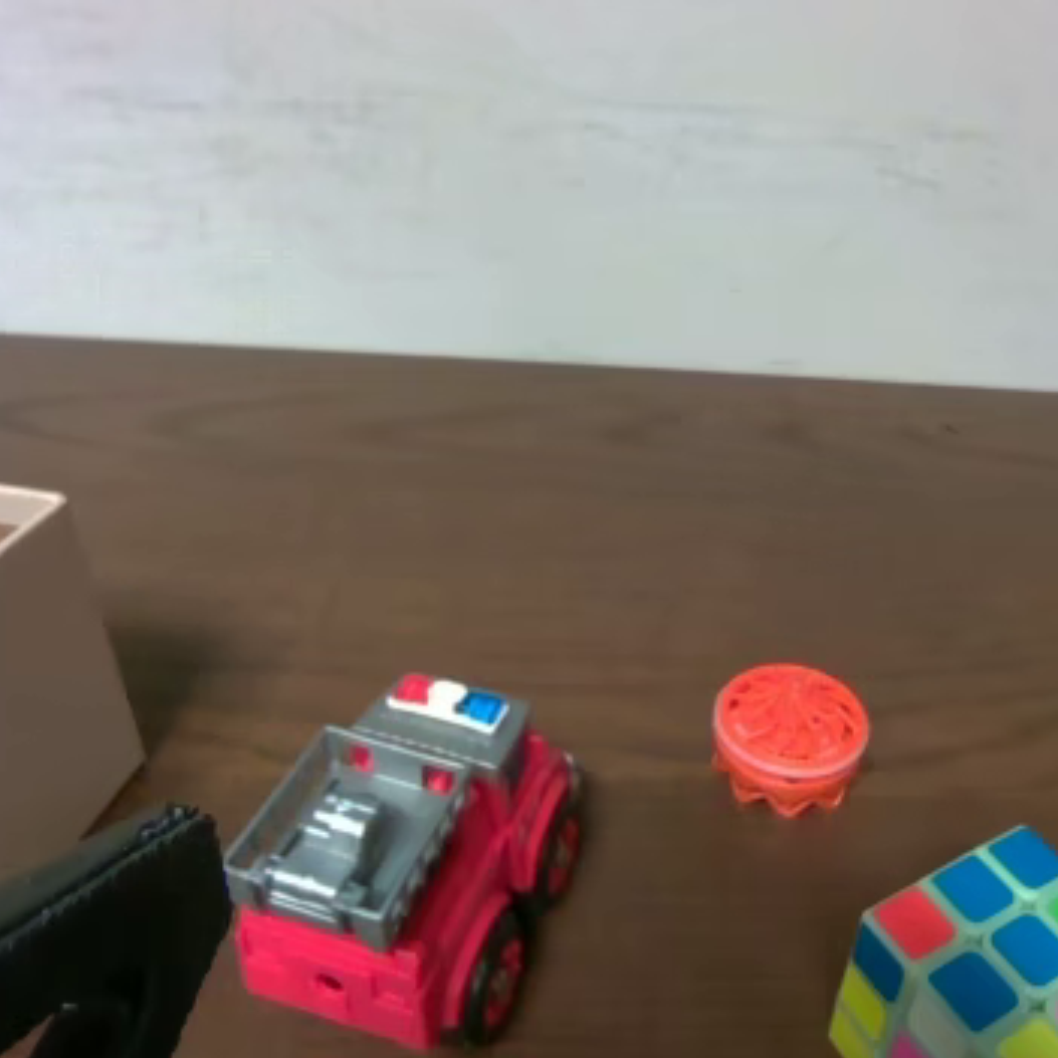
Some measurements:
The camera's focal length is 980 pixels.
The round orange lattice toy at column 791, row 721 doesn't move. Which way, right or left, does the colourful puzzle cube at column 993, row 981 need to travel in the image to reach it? left
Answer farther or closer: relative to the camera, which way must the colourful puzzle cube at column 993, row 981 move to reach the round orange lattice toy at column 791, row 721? farther
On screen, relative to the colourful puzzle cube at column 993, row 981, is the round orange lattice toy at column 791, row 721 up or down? up
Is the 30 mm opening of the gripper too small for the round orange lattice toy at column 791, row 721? yes
